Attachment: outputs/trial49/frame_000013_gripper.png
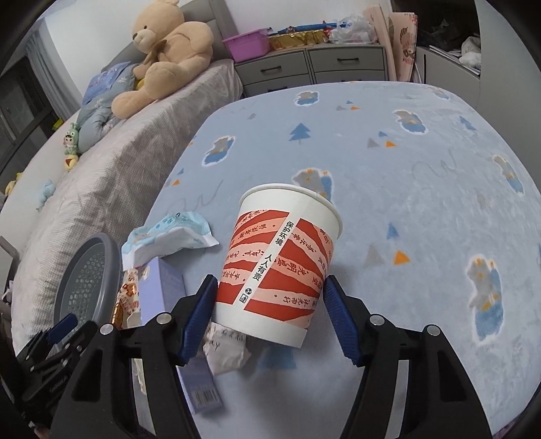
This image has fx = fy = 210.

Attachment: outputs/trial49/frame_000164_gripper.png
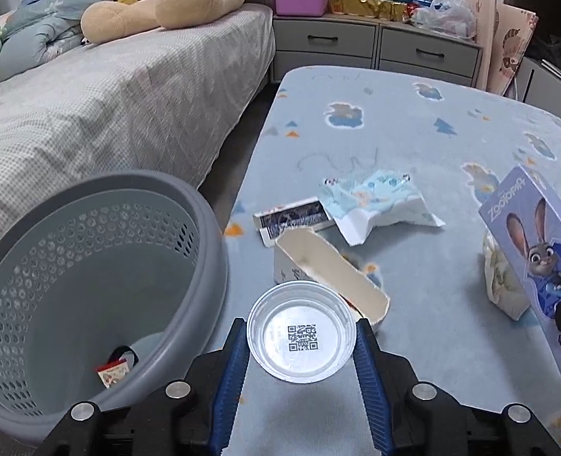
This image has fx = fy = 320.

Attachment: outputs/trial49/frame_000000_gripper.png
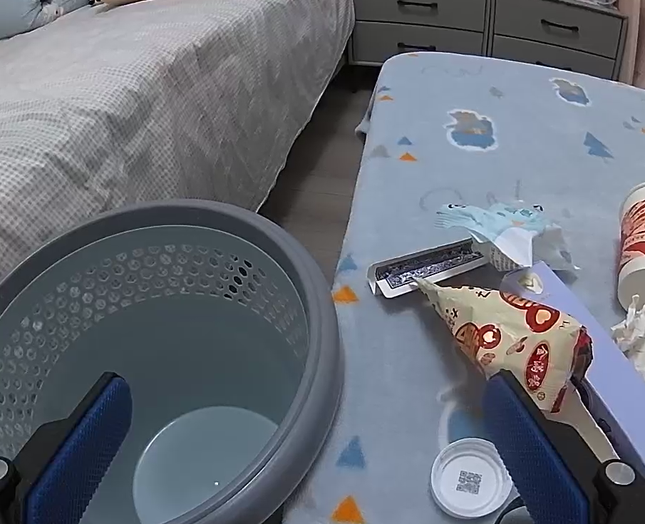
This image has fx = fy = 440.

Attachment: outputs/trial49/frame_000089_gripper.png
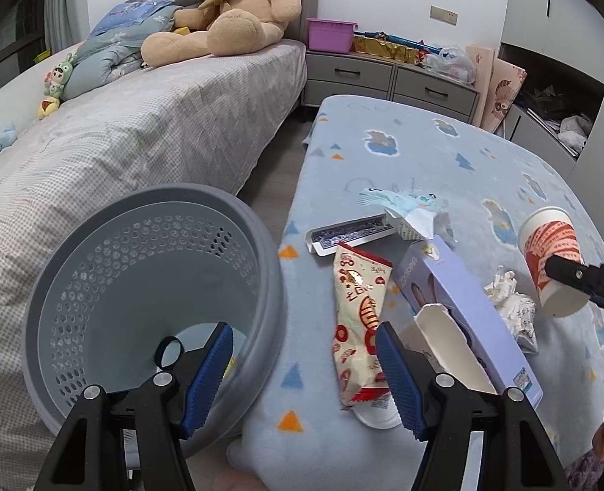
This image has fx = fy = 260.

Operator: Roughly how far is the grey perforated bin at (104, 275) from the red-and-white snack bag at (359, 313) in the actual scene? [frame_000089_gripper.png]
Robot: 29.7 cm
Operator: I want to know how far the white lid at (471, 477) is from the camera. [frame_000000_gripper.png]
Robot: 18.8 cm
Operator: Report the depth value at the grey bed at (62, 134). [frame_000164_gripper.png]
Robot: 37.6 cm
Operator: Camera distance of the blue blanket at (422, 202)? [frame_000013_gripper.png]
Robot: 18.0 cm
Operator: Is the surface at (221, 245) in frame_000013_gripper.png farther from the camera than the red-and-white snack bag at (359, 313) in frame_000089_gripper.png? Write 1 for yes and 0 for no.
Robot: 1
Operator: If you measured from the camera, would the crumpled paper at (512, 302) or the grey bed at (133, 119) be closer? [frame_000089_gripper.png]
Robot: the crumpled paper
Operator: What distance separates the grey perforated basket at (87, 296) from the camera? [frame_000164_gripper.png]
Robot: 35.0 cm
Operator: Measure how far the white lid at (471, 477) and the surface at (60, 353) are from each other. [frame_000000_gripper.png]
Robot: 32.4 cm
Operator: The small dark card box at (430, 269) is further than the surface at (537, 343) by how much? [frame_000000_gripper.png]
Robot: 10.6 cm
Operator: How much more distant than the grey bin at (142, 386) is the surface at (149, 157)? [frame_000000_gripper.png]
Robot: 9.5 cm
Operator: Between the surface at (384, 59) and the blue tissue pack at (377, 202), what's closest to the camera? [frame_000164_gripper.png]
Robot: the blue tissue pack at (377, 202)
